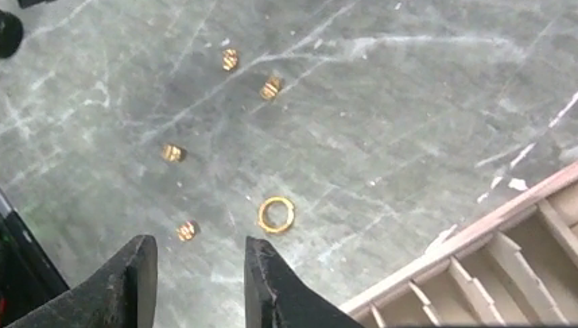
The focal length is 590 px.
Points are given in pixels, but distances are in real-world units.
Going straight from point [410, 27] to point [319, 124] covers eight centimetres.
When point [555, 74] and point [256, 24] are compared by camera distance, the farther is point [256, 24].
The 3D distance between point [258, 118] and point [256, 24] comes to seven centimetres.
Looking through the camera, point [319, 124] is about thirty-seven centimetres away.
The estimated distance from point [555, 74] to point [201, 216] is twenty-two centimetres.
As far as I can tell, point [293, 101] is thirty-eight centimetres from the camera.
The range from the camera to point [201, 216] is thirty-nine centimetres.
